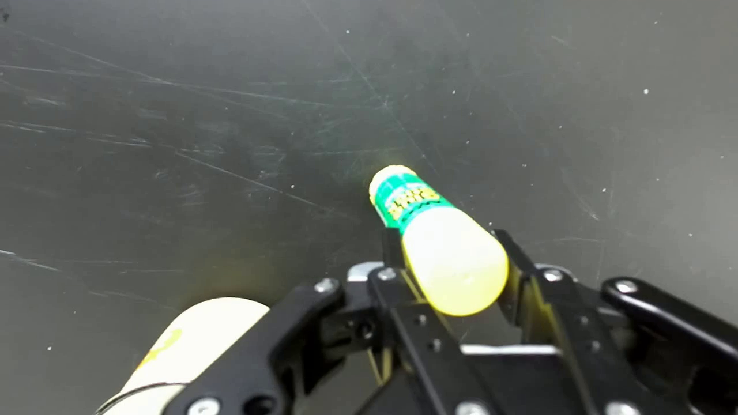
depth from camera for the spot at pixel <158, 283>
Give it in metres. 0.252 metres
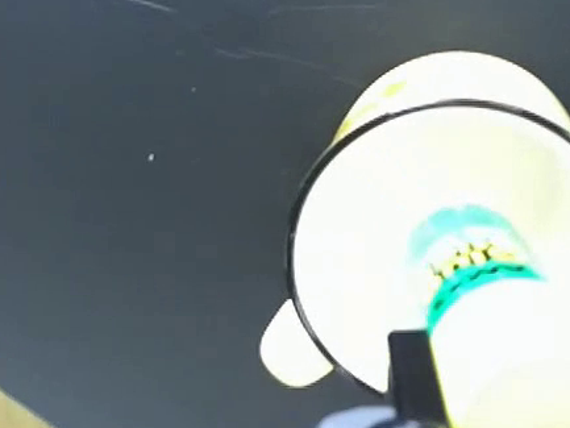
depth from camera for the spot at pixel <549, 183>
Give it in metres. 0.244 metres
